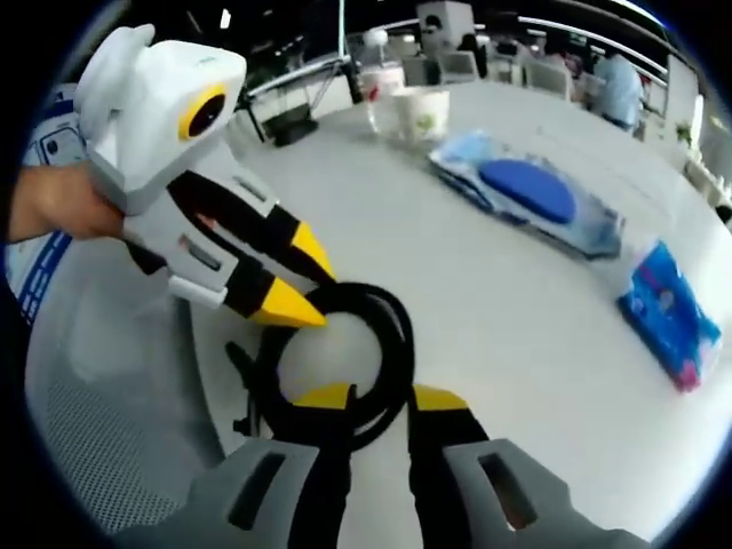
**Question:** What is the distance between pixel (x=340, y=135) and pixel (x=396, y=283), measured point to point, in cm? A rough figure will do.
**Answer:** 34 centimeters

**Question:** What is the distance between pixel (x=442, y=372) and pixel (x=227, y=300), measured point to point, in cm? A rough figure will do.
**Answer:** 12 centimeters

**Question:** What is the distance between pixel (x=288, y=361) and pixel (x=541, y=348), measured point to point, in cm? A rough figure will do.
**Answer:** 16 centimeters

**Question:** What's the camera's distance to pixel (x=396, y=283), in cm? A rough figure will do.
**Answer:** 17 centimeters

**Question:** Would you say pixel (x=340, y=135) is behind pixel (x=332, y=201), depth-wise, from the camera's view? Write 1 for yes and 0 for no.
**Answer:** 1

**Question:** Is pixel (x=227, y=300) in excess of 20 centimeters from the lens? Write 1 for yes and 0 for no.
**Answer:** 0

